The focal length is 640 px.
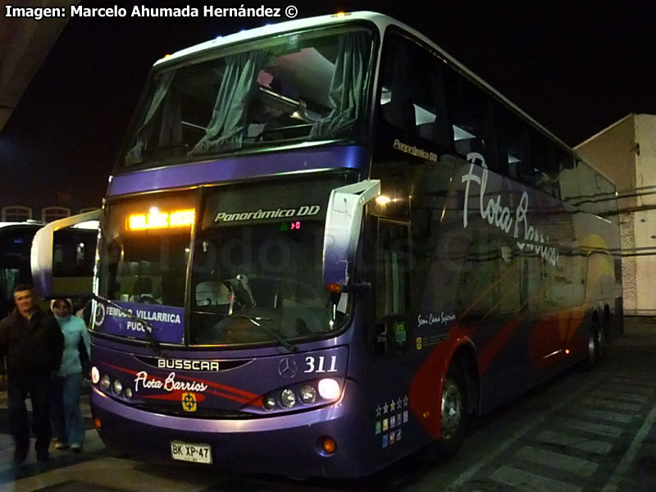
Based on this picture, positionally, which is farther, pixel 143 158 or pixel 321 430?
pixel 143 158

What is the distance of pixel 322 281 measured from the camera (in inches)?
174

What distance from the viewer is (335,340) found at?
463cm

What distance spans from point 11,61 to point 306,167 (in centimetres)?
1006

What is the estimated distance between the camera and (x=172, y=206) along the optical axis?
17.7ft

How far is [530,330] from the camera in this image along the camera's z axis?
8805mm

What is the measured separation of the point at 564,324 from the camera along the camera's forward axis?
10516 mm

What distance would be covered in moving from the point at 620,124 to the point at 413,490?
23.7m

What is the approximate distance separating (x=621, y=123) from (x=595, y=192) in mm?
13901

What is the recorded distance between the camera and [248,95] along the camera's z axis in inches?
227

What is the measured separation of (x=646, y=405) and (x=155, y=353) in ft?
23.5

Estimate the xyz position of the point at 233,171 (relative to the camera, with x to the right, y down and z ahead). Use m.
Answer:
(-0.76, -0.60, 5.20)

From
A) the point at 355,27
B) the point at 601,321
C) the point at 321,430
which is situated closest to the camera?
the point at 321,430

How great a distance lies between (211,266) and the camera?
16.6ft

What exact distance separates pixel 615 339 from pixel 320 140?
12.6 meters

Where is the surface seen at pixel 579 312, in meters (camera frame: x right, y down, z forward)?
(4.46, 1.17, 11.44)

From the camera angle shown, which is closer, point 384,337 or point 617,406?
point 384,337

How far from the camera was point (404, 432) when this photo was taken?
17.6 ft

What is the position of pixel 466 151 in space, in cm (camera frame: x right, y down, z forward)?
(149, -102, 693)

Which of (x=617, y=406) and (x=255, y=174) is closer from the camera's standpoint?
(x=255, y=174)

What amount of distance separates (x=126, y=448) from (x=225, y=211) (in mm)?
2146

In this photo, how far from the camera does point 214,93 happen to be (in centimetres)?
621

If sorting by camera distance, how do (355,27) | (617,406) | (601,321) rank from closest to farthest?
(355,27)
(617,406)
(601,321)
